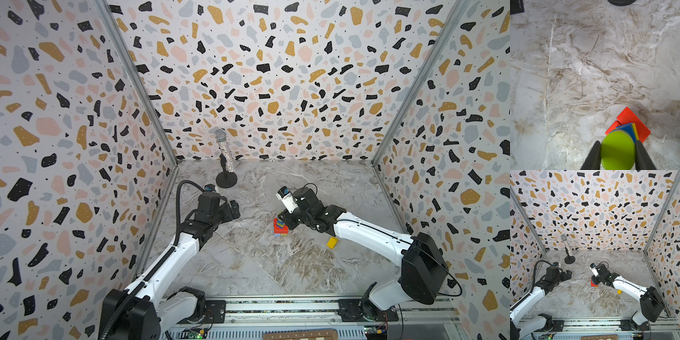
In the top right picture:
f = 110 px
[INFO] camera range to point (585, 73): 29.4 centimeters
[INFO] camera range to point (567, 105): 28.0 centimeters
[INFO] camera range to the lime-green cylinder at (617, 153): 8.3 centimeters
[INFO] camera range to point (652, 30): 27.6 centimeters
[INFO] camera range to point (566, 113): 27.5 centimeters
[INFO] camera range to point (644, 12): 30.1 centimeters
